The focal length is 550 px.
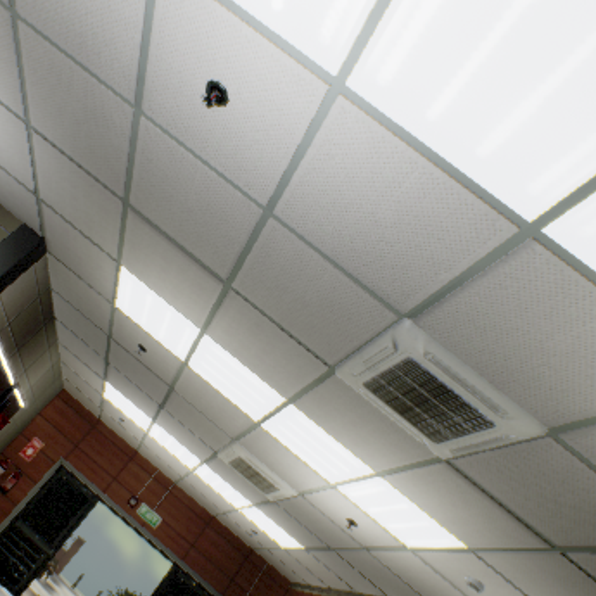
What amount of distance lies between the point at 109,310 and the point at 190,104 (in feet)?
11.7

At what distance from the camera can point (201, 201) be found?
354 cm

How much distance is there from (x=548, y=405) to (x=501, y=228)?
45.9 inches

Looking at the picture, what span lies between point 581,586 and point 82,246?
4961 millimetres

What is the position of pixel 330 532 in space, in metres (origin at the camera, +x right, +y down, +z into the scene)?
(0.37, 2.96, 7.06)

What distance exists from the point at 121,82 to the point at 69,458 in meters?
9.18

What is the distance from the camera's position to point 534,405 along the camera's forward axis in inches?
126

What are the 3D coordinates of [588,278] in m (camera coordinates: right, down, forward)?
(1.17, -0.08, 2.47)

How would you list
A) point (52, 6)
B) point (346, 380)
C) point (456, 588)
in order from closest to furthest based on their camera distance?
1. point (52, 6)
2. point (346, 380)
3. point (456, 588)

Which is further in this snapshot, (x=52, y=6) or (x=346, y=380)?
(x=346, y=380)

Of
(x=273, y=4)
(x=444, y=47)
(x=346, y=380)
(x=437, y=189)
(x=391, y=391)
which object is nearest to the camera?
(x=444, y=47)

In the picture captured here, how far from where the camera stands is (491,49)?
2.00 m

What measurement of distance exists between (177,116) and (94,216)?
6.02ft

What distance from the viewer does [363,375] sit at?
3.84 meters

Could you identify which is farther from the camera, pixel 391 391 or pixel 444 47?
pixel 391 391

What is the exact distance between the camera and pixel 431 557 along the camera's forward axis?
18.6 feet

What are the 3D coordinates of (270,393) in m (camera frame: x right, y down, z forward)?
(-0.28, 0.87, 5.07)

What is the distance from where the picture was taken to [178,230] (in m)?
3.94

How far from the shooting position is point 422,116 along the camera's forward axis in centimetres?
231

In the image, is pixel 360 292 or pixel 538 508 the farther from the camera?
pixel 538 508

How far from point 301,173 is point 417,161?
2.11ft

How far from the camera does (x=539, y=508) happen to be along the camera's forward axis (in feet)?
12.9

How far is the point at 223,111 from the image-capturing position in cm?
287
